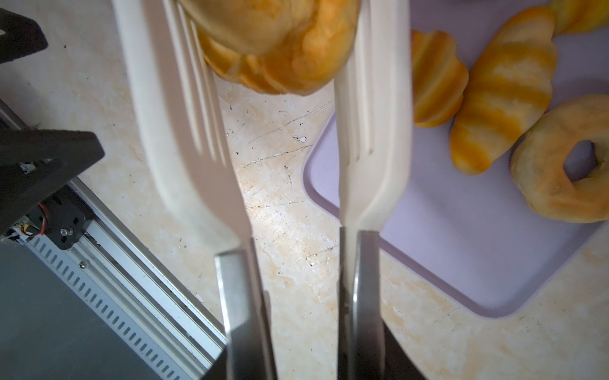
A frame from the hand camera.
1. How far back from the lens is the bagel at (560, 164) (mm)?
Approximately 182 mm
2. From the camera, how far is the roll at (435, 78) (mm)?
Approximately 167 mm
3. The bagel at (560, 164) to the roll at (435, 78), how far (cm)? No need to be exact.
Approximately 13 cm
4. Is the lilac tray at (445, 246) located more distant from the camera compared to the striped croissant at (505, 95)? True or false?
True
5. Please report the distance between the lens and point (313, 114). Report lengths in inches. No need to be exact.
Approximately 9 in
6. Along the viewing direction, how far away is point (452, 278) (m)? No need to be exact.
Approximately 0.24 m
